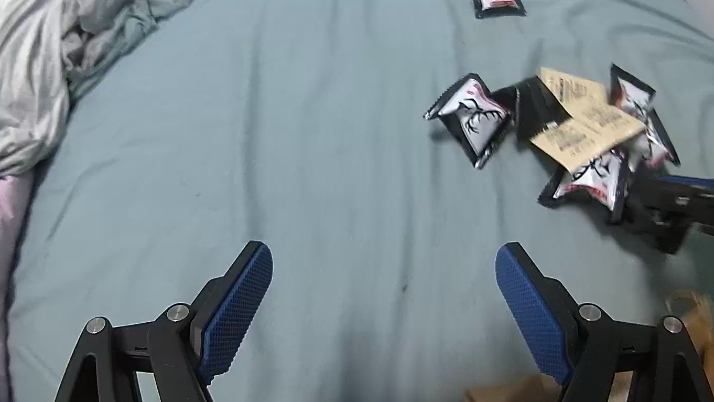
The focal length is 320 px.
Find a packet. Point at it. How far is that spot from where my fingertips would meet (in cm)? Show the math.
Where the fingertips would meet: at (385, 241), depth ~ 13.1 cm
Packet: at (474, 118), depth ~ 23.4 cm
Forward = object depth - fingertip depth = 23.4 - 13.1 = 10.3 cm
Right of the fingertips ~ 6.6 cm
Down from the fingertips ~ -6.3 cm
Straight-line distance = sqrt(forward**2 + right**2 + down**2) = sqrt(10.3**2 + 6.6**2 + (-6.3)**2) = 13.8 cm
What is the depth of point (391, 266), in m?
0.208
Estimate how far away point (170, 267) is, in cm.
21.2
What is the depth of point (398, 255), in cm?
21.2
